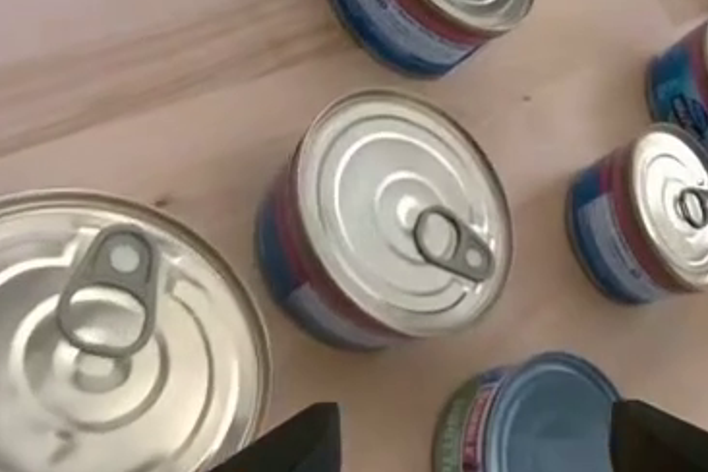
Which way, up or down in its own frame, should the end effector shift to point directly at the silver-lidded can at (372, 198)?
up
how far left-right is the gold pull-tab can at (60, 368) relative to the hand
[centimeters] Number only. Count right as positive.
-9.0
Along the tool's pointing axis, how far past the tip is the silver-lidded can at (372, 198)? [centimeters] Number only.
11.2
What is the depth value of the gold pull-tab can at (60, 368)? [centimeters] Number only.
14.5
